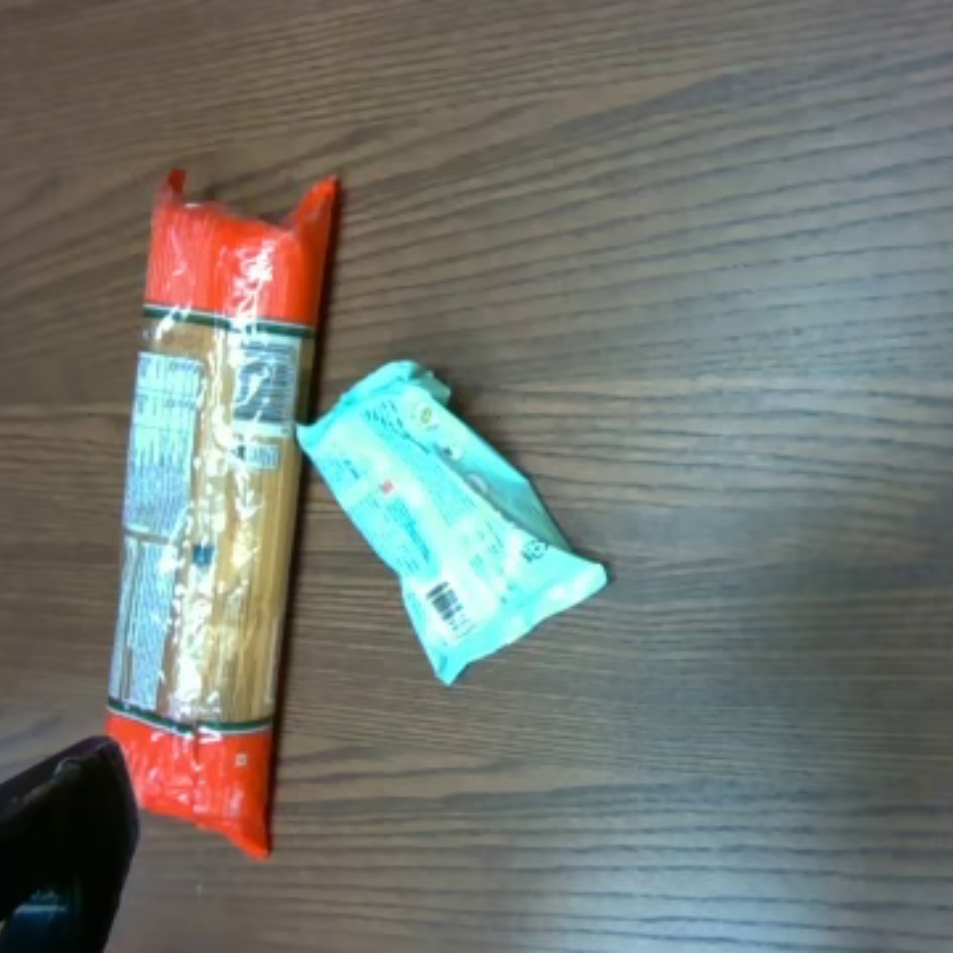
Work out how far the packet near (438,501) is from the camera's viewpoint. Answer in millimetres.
354

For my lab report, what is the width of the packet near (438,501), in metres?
0.069

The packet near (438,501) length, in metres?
0.125

